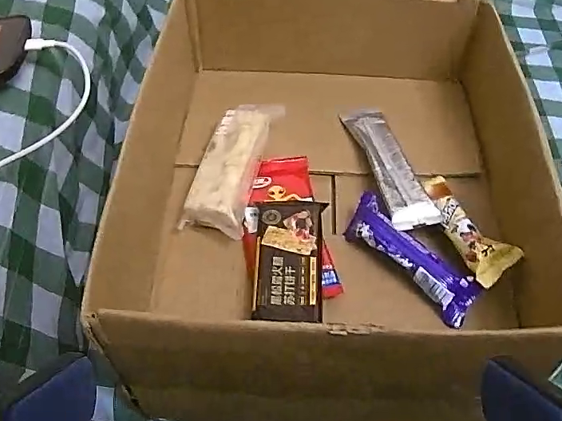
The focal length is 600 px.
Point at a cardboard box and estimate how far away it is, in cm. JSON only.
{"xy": [334, 370], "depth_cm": 32.2}
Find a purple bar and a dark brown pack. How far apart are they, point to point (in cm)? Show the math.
Purple bar: at (409, 260), depth ~ 40.8 cm
Dark brown pack: at (287, 262), depth ~ 40.8 cm
Difference in the image plane ~ 8.5 cm
Depth difference = 40.8 - 40.8 = 0.0 cm
Distance = sqrt(difference in the image plane**2 + depth difference**2) = sqrt(8.5**2 + 0.0**2) = 8.5 cm
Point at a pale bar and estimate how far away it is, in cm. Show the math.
Location: (227, 180)
Opposite edges: (203, 157), (256, 175)
Apparent span = sqrt((256 - 203)**2 + (175 - 157)**2) = 56 px
Physical span ~ 4.5 cm
Distance from the camera = focal length * physical span / apparent span = 600 * 4.5 / 56 = 48.2 cm
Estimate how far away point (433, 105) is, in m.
0.547
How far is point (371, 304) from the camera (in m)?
0.414
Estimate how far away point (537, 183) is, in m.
0.380
